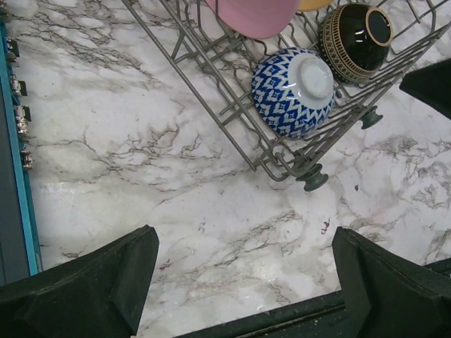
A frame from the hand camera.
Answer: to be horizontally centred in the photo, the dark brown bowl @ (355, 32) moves left.
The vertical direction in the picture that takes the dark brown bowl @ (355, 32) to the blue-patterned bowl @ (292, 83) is down.
